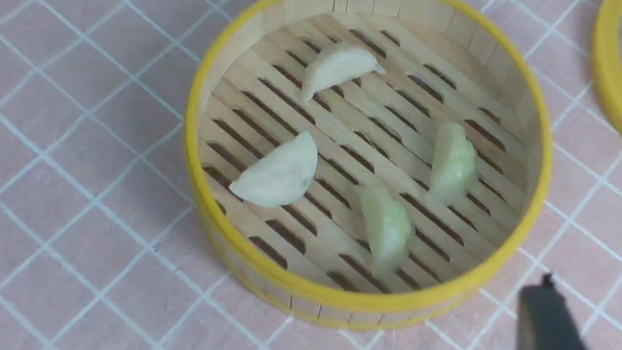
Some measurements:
- please estimate depth for point (x=339, y=304)
Reply in plain English.
- The depth is 411 millimetres.
- Estimate depth: point (x=524, y=321). Reply in plain English.
- I'd say 100 millimetres.
- Estimate the distance from the camera to point (x=286, y=2). Reply in plain English.
- 489 millimetres, roughly.
- For this image, determine the depth of point (x=362, y=239). Reply in plain English.
- Looks like 466 millimetres.
- Please report the distance between the lens and point (x=454, y=131). Reply in plain English.
- It's about 469 millimetres away.
